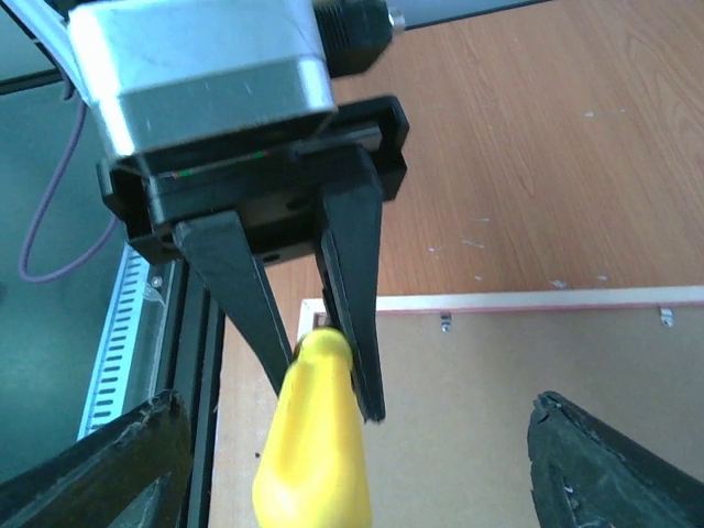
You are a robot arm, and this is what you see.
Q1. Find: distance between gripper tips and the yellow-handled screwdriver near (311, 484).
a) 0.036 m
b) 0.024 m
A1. a

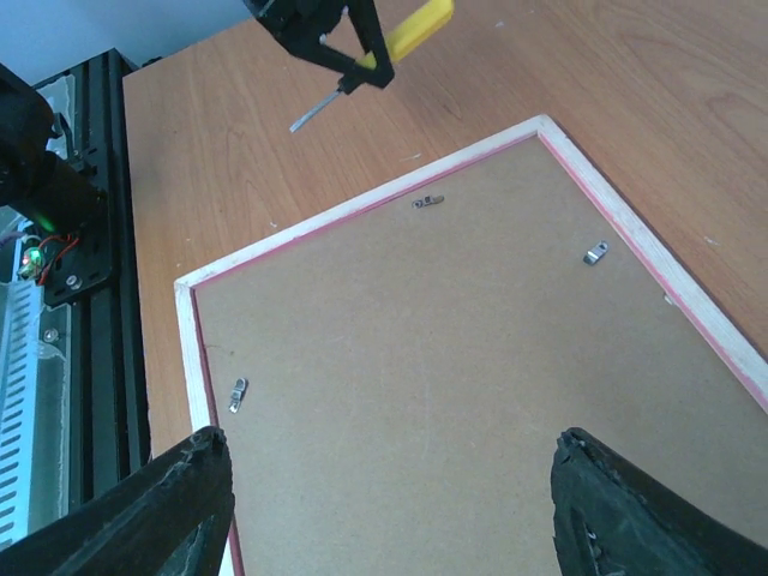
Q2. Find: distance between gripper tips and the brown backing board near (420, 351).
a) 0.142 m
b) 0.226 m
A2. b

